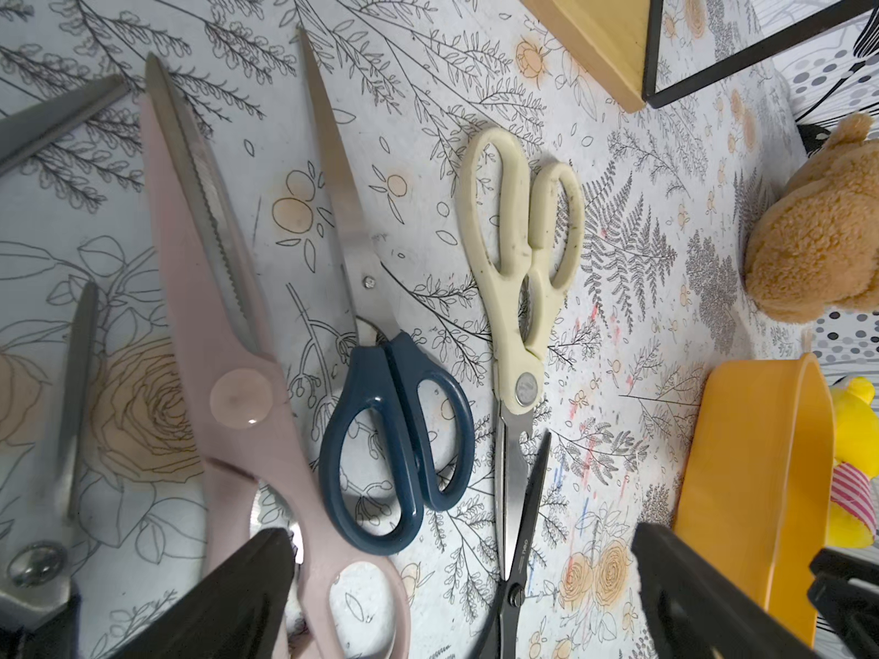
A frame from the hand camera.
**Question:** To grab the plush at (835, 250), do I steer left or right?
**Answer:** right

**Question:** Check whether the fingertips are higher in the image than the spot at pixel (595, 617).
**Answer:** yes

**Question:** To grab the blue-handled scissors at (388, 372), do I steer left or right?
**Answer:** left

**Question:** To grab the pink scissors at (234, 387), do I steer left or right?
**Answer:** left

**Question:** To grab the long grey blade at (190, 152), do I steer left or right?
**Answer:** left

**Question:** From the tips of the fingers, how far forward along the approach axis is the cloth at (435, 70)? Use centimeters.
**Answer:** 12.4 centimeters

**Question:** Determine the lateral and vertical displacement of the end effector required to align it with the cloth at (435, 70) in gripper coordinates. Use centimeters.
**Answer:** left 0.8 centimeters and up 10.9 centimeters

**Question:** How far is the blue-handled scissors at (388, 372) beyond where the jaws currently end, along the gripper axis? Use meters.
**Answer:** 0.050 meters

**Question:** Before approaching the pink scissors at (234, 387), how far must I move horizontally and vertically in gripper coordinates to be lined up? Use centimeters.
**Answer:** left 6.3 centimeters and up 2.6 centimeters

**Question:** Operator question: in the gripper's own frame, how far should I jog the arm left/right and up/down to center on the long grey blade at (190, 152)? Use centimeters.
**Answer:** left 7.3 centimeters and up 8.3 centimeters

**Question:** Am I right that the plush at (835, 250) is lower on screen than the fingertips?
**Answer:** no

